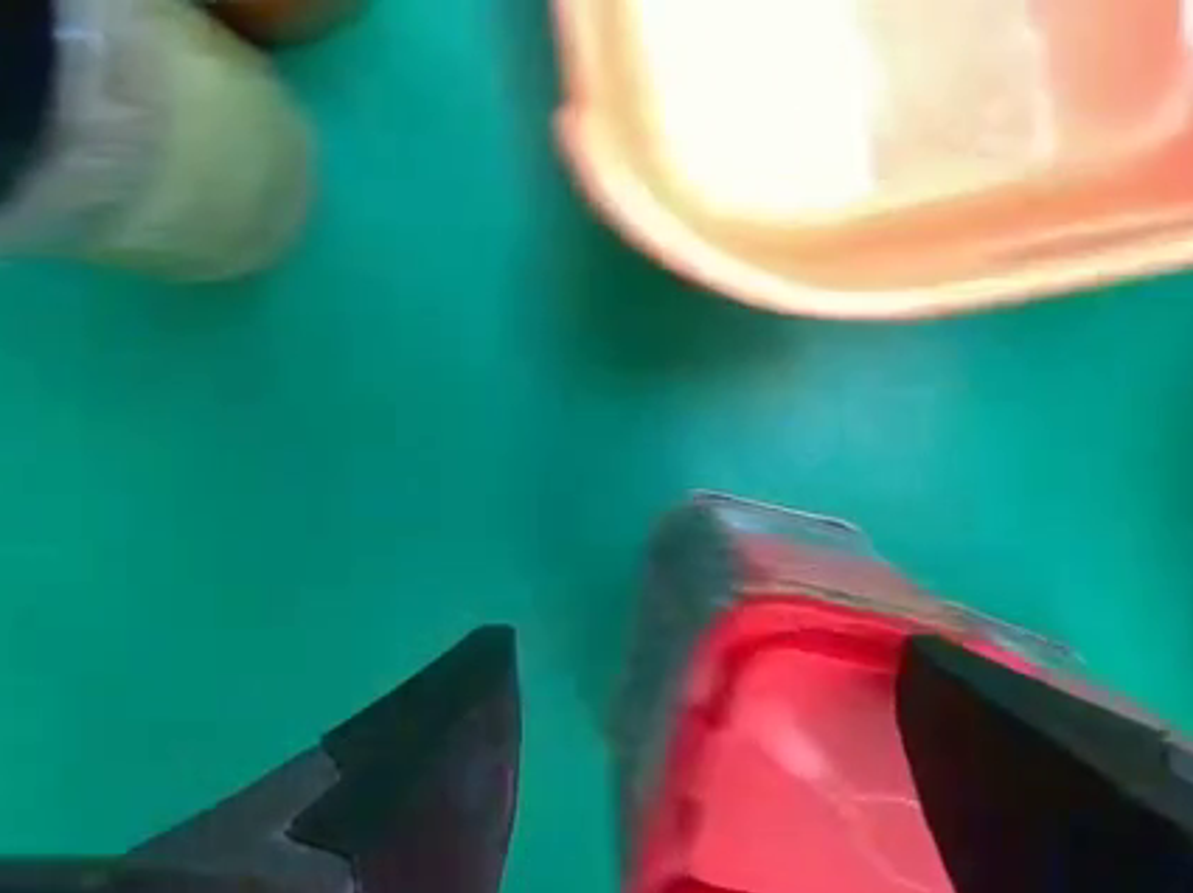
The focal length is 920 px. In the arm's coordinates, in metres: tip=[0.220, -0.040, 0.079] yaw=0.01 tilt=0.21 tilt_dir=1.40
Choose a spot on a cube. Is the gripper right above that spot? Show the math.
Cube: at (804, 759)
Spot straight below the gripper: (723, 667)
Gap right in the picture: about 0.010 m
Gap up in the picture: about -0.011 m
Picture right, in the arm's axes = (cos(yaw), sin(yaw)) = (cos(0.01), sin(0.01)) = (1.000, 0.010)
Picture up, in the arm's axes = (-sin(yaw), cos(yaw)) = (-0.010, 1.000)
Move = gap right * picture right + gap up * picture up = 0.010 * (1.000, 0.010) + (-0.011) * (-0.010, 1.000) = (0.010, -0.011) m
Target = tip + move = (0.220, -0.040) + (0.010, -0.011) = (0.230, -0.051) m
Distance to move = sqrt(0.010^2 + (-0.011)^2) = 0.015 m
Lined up (within 0.02 m)? 0.015 < 0.02, so yes
